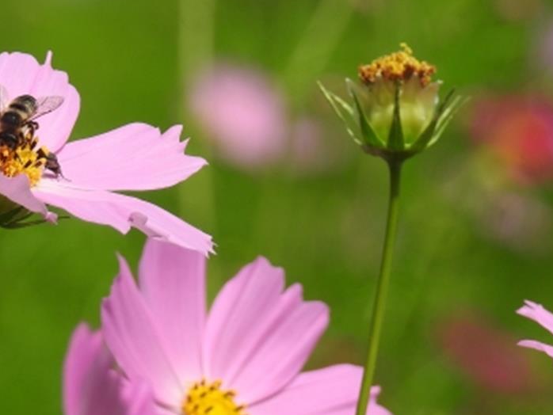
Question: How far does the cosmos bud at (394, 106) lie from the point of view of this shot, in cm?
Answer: Roughly 31.3 centimeters from the viewpoint.

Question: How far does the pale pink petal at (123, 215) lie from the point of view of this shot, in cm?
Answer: Roughly 31.3 centimeters from the viewpoint.

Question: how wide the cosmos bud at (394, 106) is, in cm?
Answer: That'd be about 2.0 centimeters.

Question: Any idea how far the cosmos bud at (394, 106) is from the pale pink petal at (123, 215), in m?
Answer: Around 0.044 meters.

